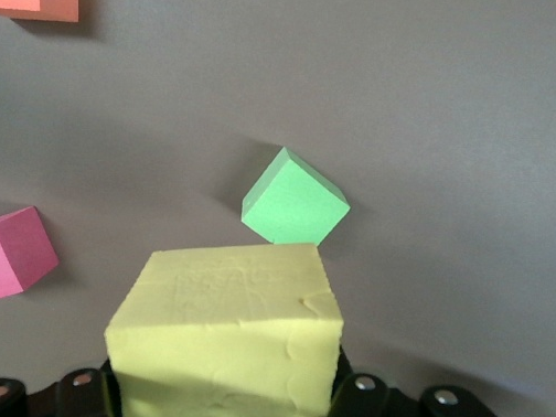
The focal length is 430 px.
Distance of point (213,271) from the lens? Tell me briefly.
It's roughly 14.1 cm from the lens.
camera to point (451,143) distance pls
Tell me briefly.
I'd estimate 36.7 cm.
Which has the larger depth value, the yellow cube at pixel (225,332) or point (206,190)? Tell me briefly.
Looks like point (206,190).
